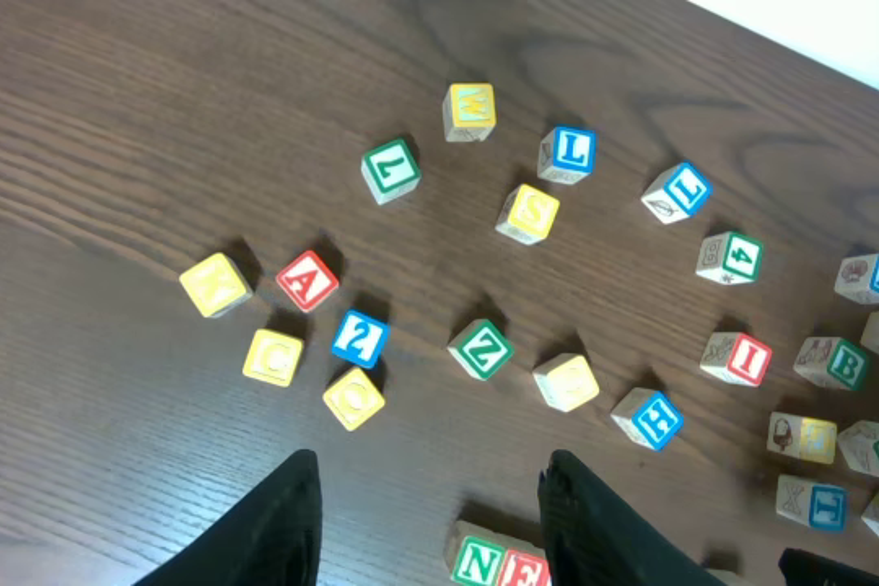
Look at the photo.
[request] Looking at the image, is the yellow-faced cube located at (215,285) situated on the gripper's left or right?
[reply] left
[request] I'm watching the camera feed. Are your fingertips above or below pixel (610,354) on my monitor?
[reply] Below
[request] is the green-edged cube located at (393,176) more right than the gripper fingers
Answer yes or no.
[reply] No
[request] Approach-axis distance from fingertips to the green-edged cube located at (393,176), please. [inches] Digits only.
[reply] 11
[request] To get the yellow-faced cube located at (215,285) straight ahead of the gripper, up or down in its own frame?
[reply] down
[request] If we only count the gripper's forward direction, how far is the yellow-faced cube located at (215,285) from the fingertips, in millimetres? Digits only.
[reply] 224
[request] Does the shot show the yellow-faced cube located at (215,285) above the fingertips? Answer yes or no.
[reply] Yes
